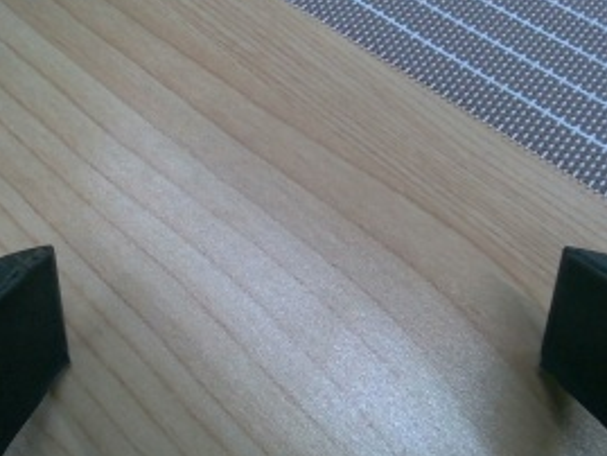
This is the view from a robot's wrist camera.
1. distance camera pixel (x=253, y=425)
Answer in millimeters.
88 mm
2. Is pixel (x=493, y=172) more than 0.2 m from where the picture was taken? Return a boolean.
false
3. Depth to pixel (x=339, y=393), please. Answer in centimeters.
9.3 cm
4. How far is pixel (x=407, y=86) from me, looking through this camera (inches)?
5.1 in
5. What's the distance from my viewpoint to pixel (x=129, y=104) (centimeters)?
12.0 cm
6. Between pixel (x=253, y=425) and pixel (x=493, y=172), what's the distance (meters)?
0.078 m
